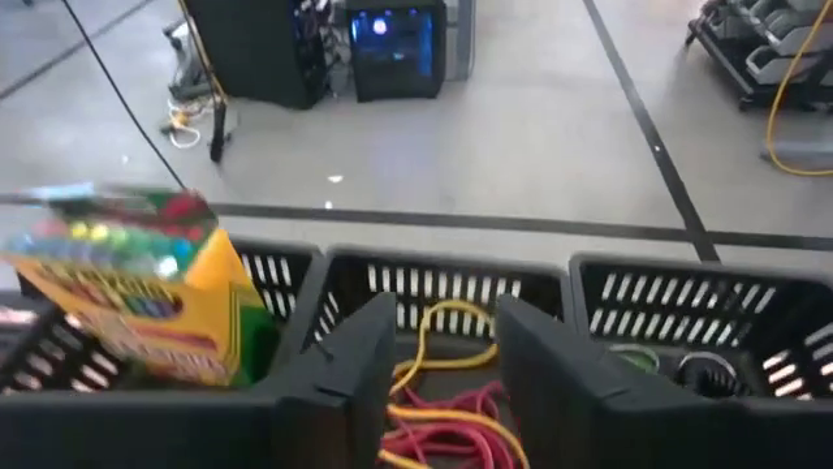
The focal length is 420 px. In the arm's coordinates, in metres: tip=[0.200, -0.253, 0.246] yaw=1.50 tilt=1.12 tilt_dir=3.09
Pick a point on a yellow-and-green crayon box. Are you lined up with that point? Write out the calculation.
Yellow-and-green crayon box: pixel (128, 258)
Spot straight below the gripper: (449, 436)
Gap right in the image: about -0.104 m
Gap up in the image: about 0.028 m
Image right, in the arm's axes = (cos(yaw), sin(yaw)) = (cos(1.50), sin(1.50)) = (0.071, 0.997)
Image up, in the arm's axes = (-sin(yaw), cos(yaw)) = (-0.997, 0.071)
Move = gap right * image right + gap up * image up = -0.104 * (0.071, 0.997) + 0.028 * (-0.997, 0.071) = (-0.035, -0.102) m
Target = tip + move = (0.200, -0.253) + (-0.035, -0.102) = (0.165, -0.355) m
Length of the move = sqrt((-0.035)^2 + (-0.102)^2) = 0.108 m
Lined up (within 0.02 m)? 0.108 >= 0.02, so no
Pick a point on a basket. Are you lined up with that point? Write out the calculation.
Basket: pixel (747, 314)
Spot straight below the gripper: (449, 436)
Gap right in the image: about 0.142 m
Gap up in the image: about 0.046 m
Image right, in the arm's axes = (cos(yaw), sin(yaw)) = (cos(1.50), sin(1.50)) = (0.071, 0.997)
Image up, in the arm's axes = (-sin(yaw), cos(yaw)) = (-0.997, 0.071)
Move = gap right * image right + gap up * image up = 0.142 * (0.071, 0.997) + 0.046 * (-0.997, 0.071) = (-0.036, 0.145) m
Target = tip + move = (0.200, -0.253) + (-0.036, 0.145) = (0.164, -0.108) m
Length of the move = sqrt((-0.036)^2 + 0.145^2) = 0.149 m
Lined up (within 0.02 m)? 0.149 >= 0.02, so no
